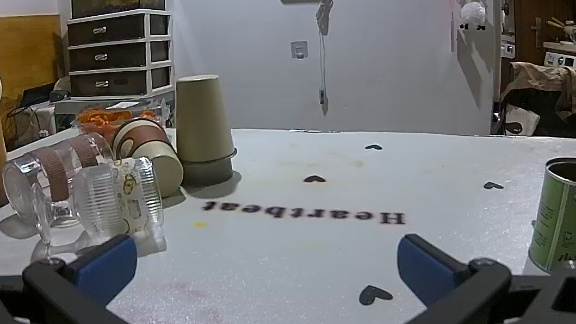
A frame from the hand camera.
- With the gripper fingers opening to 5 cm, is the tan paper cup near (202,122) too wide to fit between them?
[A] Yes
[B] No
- [A] Yes
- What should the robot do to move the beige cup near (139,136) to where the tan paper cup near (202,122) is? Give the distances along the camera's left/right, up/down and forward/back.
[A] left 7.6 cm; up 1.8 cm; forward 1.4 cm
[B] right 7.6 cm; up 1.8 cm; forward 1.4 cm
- [B] right 7.6 cm; up 1.8 cm; forward 1.4 cm
